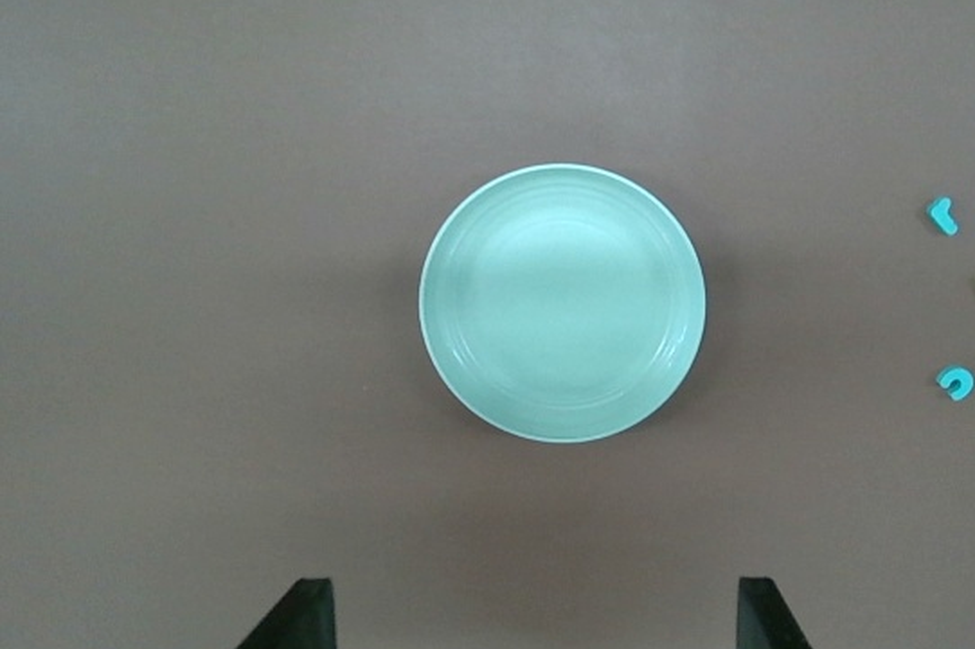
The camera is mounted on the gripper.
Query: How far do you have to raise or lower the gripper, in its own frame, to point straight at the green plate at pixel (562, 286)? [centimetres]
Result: 6.5 centimetres up
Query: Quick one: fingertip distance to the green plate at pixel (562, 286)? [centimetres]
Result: 34.4 centimetres
